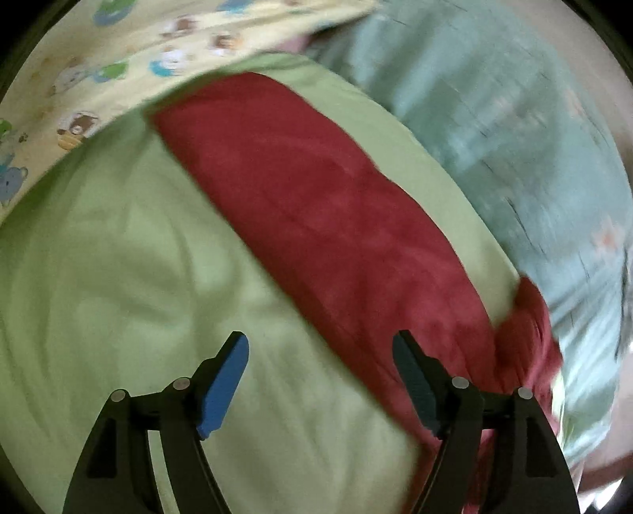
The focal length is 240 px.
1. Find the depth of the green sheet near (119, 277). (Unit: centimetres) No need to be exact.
I'd estimate 14 cm.
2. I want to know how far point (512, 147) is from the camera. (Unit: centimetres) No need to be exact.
Depth: 27 cm.
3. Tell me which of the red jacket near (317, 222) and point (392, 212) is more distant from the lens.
The more distant is point (392, 212).
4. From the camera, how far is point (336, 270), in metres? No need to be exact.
Somewhere near 0.21 m.
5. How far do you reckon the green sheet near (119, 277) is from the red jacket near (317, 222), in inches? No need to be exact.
Around 7 in, point to point.
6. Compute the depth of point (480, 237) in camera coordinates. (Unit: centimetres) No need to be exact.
Point (480, 237) sits about 37 cm away.
